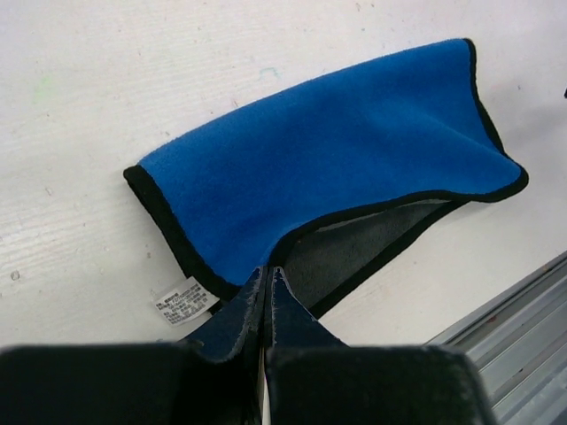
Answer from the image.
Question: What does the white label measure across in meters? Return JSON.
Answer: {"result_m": 0.027}

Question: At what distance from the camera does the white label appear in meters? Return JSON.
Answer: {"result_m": 0.202}

